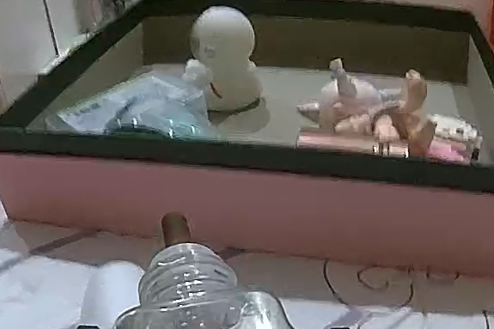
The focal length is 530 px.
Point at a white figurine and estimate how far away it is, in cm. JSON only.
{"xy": [222, 70], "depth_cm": 34.1}
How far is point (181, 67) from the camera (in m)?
0.434
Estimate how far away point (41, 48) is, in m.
1.226
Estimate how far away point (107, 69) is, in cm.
38.7
